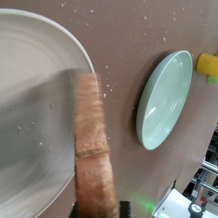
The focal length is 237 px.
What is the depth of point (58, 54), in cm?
21.8
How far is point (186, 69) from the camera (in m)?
0.504
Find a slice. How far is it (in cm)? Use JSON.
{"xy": [93, 177], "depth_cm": 12.5}
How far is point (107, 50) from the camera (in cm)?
28.7
